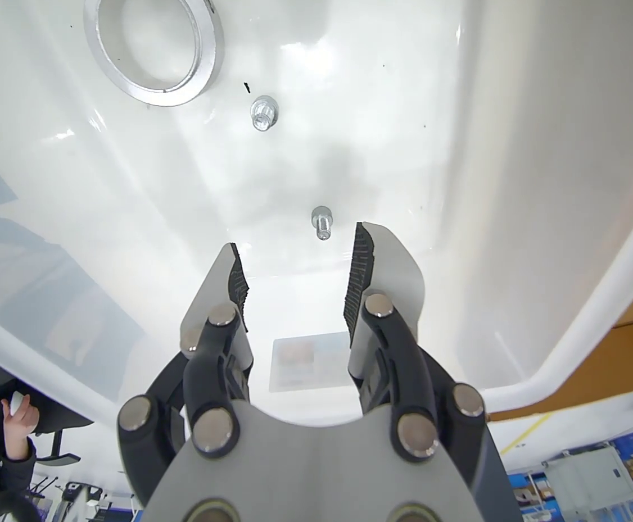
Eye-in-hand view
I want to know how far the white tray at pixel (423, 101) is from the camera. Answer in a sentence.

Relative to the camera, the white tray at pixel (423, 101) sits at a depth of 4.8 in.

what's the real distance point (281, 42) to the white tray at pixel (423, 101)
Answer in a sentence.

distance from point (281, 42) to the white tray at pixel (423, 101) is roughly 2.7 in

What is the distance between point (14, 137) and point (158, 428), measured point to point? Answer in a sentence.

Point (14, 137) and point (158, 428) are 6.6 in apart.

Looking at this photo, is point (35, 188) or point (281, 42) farther from where the picture was taken? Answer in a sentence.

Of the two, point (35, 188) and point (281, 42), the farther is point (35, 188).

Which is at less depth: point (393, 168) or point (509, 495)? Answer in a sentence.

Depth-wise, of point (393, 168) and point (509, 495), the nearer is point (393, 168).

Any idea how far point (393, 168) is from point (548, 521)? Answer in a sentence.

The segment joining point (393, 168) and point (548, 521) has a length of 235.2 in.

